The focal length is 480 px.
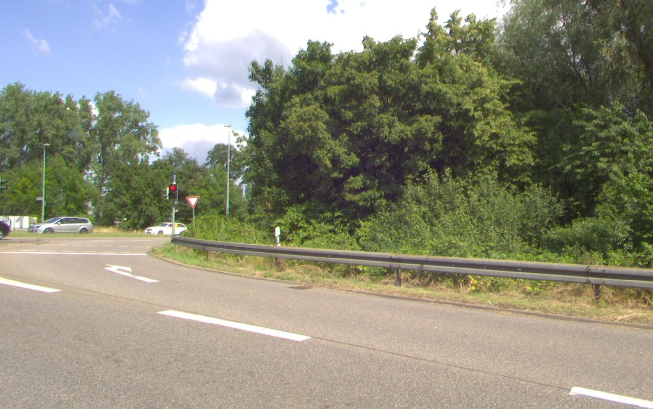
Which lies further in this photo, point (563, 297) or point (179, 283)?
point (179, 283)

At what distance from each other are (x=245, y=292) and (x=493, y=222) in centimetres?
1009

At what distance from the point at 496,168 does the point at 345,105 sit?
8300 millimetres

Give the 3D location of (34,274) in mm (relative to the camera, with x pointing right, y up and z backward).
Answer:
(-6691, -1555, -11762)

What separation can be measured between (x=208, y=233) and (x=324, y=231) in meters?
5.46

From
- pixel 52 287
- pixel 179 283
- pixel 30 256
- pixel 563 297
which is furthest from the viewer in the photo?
pixel 30 256

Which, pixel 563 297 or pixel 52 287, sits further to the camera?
pixel 52 287

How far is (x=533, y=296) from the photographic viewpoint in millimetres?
8533

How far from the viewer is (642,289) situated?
23.5 feet

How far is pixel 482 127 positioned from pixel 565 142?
504 centimetres

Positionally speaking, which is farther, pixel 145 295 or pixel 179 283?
pixel 179 283

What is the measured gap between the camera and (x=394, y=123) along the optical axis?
20768mm

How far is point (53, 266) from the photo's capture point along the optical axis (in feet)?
45.4

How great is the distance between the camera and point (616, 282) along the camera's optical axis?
7394 millimetres

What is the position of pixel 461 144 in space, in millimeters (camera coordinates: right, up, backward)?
(6765, 2880, -23400)

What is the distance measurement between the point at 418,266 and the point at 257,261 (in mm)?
6821

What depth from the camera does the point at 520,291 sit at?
29.8ft

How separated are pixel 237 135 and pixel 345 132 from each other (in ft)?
74.5

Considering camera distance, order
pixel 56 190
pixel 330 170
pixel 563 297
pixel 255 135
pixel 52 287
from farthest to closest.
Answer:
pixel 56 190, pixel 255 135, pixel 330 170, pixel 52 287, pixel 563 297

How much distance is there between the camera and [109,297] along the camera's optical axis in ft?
28.9

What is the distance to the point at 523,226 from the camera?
20.4 m

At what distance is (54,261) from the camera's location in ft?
50.0

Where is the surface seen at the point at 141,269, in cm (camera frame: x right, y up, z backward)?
(-507, -173, -1382)
